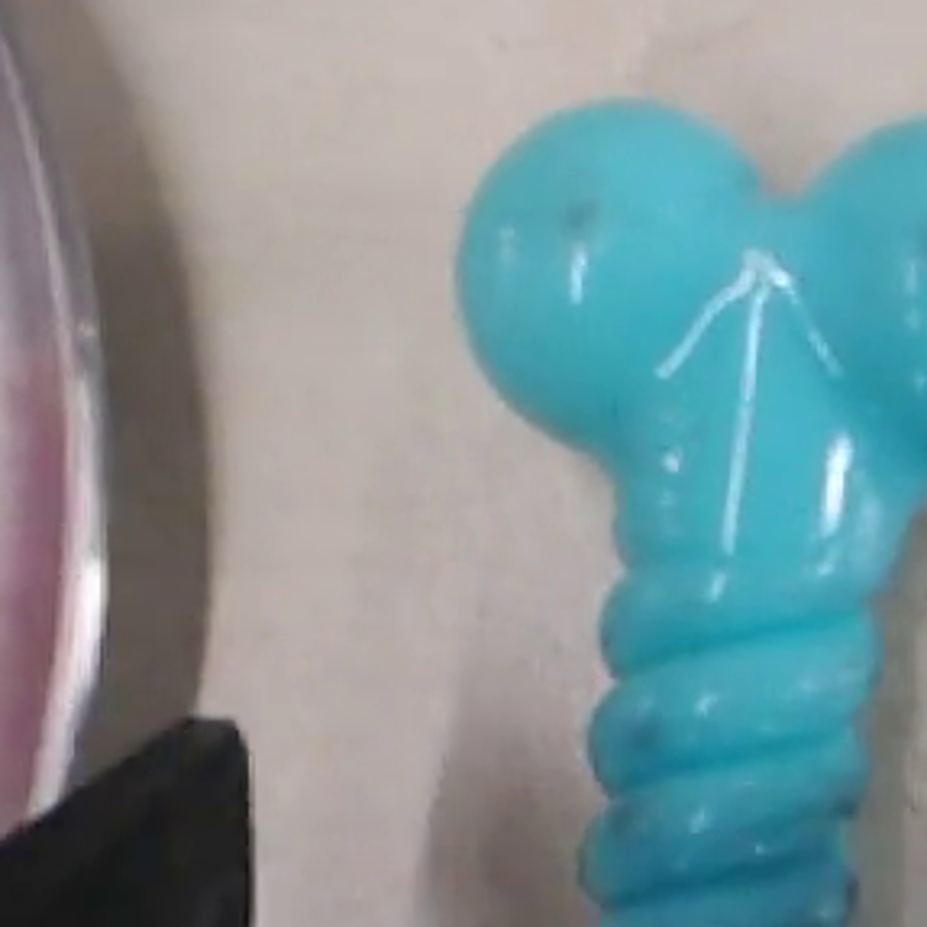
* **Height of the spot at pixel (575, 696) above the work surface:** 0.0 cm
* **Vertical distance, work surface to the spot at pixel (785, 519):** 2.5 cm
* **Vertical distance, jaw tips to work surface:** 3.9 cm
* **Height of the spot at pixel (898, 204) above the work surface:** 2.6 cm
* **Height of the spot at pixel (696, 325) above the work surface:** 2.5 cm
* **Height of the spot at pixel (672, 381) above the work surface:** 2.5 cm
